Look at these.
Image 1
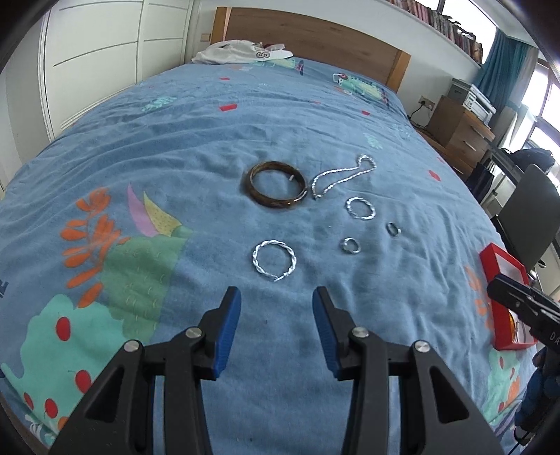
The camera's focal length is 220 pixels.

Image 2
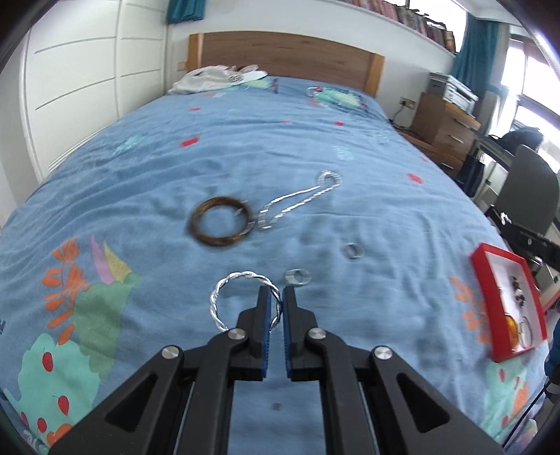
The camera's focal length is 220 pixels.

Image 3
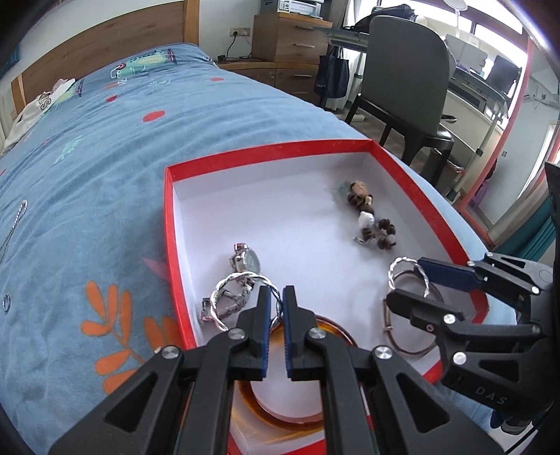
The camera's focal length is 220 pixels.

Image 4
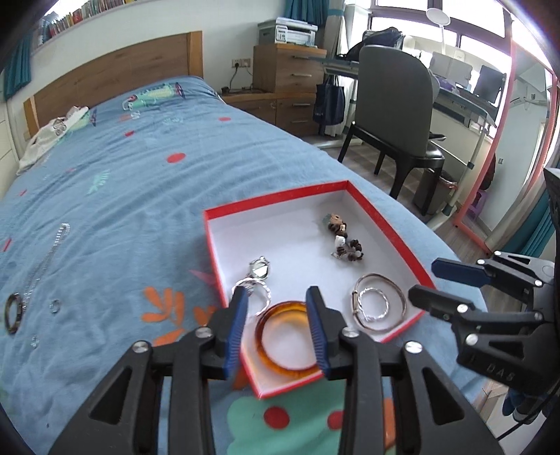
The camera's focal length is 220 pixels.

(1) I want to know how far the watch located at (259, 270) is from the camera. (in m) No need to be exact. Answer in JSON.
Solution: {"result_m": 0.23}
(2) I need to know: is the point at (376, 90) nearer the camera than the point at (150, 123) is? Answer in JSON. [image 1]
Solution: {"result": false}
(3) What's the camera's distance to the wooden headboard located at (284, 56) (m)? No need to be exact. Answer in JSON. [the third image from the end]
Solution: {"result_m": 1.20}
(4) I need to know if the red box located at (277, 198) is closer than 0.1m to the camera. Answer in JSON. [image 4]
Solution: {"result": false}
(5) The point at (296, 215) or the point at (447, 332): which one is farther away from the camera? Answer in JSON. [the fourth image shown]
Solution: {"result": "point at (296, 215)"}
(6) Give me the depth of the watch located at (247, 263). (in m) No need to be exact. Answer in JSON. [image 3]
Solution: {"result_m": 0.13}
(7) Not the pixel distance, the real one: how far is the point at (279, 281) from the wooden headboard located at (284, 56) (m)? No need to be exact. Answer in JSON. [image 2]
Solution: {"result_m": 1.71}
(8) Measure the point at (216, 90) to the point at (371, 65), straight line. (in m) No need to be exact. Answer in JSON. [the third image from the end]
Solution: {"result_m": 1.21}
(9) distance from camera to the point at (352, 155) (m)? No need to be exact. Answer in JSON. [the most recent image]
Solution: {"result_m": 1.56}
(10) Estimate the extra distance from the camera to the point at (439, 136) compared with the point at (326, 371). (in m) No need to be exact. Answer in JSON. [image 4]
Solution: {"result_m": 0.69}
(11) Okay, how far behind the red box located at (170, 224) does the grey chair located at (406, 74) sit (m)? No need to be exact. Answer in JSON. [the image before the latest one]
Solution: {"result_m": 0.40}
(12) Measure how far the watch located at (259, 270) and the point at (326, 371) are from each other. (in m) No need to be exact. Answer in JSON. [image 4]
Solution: {"result_m": 0.17}
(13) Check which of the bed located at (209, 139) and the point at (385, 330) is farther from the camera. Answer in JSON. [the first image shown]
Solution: {"result": "bed located at (209, 139)"}
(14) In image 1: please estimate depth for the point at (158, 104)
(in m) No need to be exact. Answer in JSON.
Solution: {"result_m": 0.37}
